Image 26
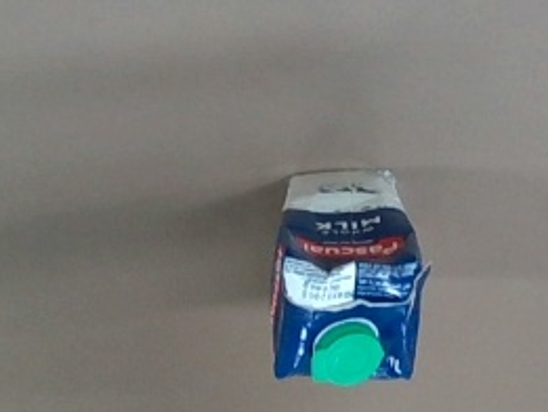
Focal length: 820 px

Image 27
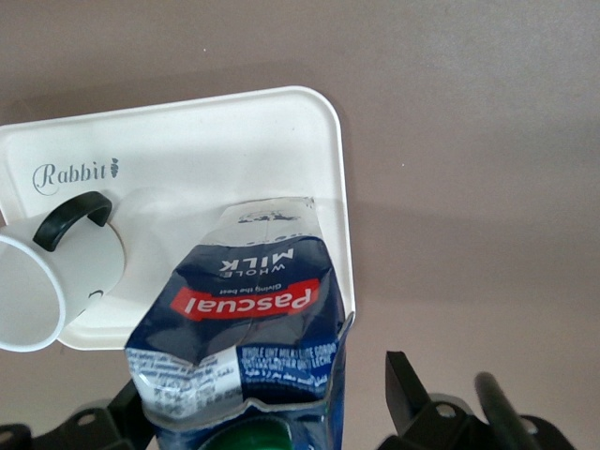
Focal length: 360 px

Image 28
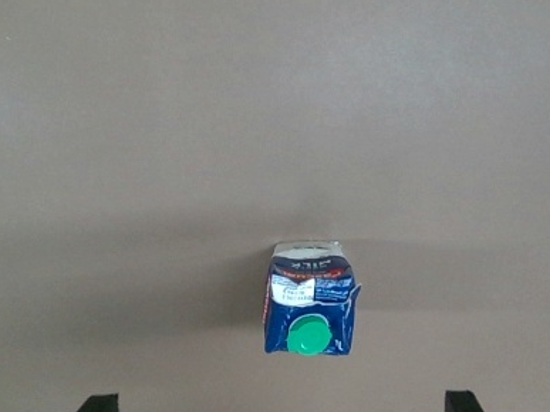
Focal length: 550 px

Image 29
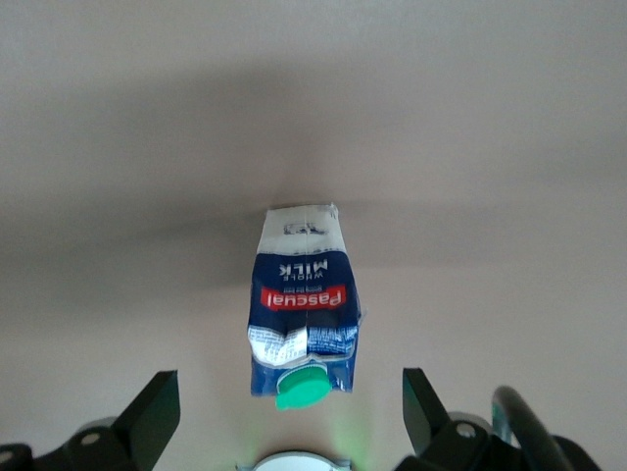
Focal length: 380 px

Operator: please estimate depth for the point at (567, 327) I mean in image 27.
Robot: ~30.9 cm
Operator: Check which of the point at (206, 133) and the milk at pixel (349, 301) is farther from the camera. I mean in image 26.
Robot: The point at (206, 133)
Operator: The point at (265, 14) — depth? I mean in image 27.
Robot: ~25.5 cm
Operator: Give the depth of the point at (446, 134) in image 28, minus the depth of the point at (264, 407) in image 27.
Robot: 49.4 cm
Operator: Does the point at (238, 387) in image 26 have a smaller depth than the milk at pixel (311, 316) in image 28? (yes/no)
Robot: No
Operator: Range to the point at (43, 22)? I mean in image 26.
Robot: ~55.5 cm
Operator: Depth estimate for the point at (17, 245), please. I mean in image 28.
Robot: ~64.8 cm
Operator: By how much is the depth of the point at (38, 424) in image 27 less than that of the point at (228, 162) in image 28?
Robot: 19.9 cm
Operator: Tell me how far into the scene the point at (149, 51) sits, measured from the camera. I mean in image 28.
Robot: ~60.4 cm
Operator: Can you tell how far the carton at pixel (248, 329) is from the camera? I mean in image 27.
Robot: ~11.2 cm
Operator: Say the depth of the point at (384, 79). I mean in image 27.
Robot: ~26.1 cm
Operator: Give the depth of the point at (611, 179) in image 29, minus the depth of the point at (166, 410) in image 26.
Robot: -26.3 cm
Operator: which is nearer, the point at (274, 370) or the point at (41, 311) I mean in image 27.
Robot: The point at (274, 370)
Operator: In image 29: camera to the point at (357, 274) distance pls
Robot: ~43.4 cm
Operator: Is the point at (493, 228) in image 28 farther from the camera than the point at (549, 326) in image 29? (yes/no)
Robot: Yes
